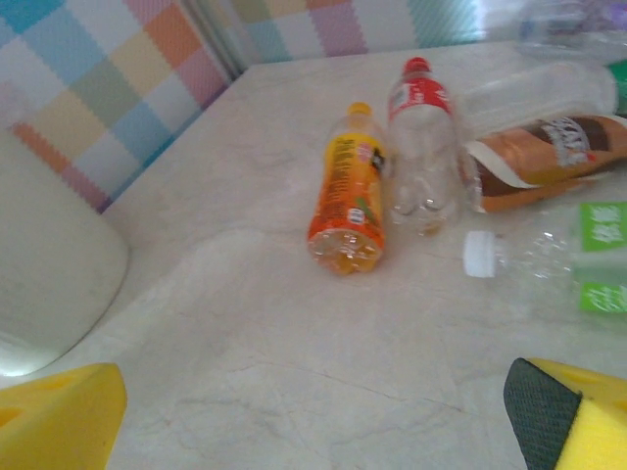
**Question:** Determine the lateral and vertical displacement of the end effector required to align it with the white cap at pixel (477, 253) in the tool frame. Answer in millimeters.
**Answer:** Right 111 mm / down 51 mm

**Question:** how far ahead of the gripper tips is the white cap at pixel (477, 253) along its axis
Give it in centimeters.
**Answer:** 15.9 cm

